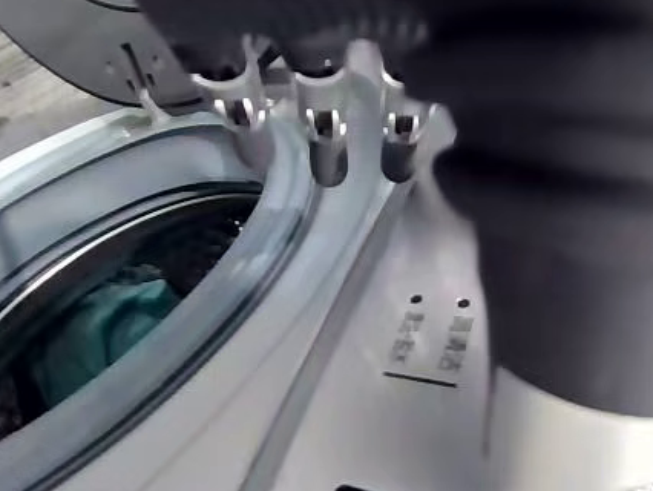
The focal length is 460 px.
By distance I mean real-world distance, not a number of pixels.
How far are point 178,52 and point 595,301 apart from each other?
0.367 feet

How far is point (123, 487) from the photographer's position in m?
0.14

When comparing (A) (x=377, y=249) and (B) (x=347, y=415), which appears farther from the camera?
(A) (x=377, y=249)

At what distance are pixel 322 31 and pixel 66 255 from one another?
49.2cm

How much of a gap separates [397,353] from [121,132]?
0.41 metres

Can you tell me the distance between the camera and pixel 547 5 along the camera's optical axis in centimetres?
4.8

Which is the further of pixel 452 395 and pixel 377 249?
pixel 377 249

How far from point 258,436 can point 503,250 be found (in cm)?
10.6

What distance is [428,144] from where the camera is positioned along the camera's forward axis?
200mm

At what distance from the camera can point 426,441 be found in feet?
0.41

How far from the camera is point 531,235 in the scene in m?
0.06

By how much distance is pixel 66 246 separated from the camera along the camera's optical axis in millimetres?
497

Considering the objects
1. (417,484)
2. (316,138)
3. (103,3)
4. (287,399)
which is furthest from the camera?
(103,3)

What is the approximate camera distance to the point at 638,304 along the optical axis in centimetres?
5.5

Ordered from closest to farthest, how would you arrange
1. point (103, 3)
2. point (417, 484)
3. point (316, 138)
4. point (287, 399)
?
point (417, 484) < point (287, 399) < point (316, 138) < point (103, 3)

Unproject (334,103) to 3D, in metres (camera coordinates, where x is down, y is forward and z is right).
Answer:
(-0.052, 0.171, 0.004)

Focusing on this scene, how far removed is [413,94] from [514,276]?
1.24 inches

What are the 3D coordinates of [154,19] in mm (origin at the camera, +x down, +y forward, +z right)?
(-42, 92, -32)

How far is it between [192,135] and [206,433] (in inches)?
14.26

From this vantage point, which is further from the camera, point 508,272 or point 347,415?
point 347,415

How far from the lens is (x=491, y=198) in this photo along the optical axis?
0.200 feet

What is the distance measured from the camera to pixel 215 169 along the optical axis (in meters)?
0.47

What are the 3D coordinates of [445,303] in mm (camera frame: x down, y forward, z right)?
(20, 157, 41)
